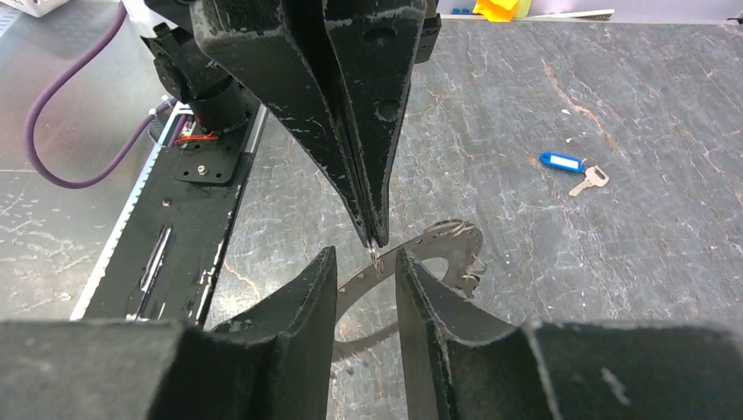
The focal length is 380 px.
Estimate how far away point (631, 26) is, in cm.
55.4
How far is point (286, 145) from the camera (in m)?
0.466
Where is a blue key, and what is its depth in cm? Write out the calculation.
Location: (558, 161)
Edge pixels: (540, 157), (584, 167)
Apparent size = √((584 - 540)² + (167 - 157)²) = 45 px
Physical size ≈ 4.9 cm
Depth = focal length · physical size / apparent size = 380 · 4.9 / 45 = 41.4 cm
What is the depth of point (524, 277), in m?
0.371
